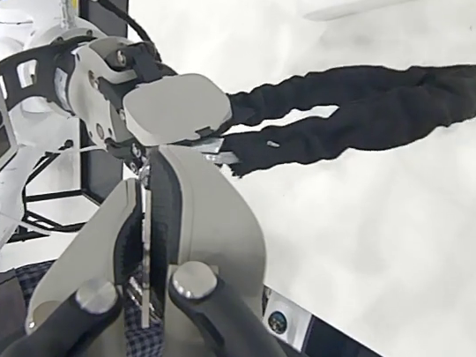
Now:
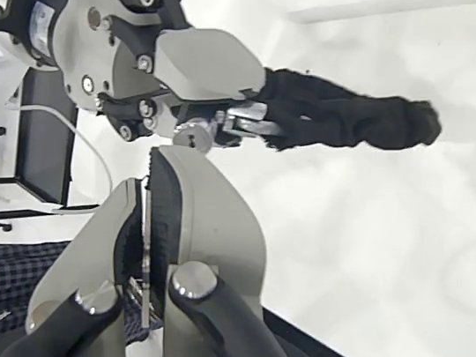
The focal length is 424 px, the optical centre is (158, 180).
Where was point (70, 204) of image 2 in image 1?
hidden
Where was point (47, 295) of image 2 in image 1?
on the gripper
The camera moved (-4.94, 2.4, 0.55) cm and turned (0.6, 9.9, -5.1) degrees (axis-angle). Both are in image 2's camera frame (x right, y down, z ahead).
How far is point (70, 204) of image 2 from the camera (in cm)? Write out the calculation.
Match in image 1: hidden, so can't triangulate
Depth by eye ~ 131.8 cm
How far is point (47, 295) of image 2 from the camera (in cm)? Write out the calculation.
Match in image 1: it moves with the camera, so can't triangulate
Depth by eye ~ 9.0 cm
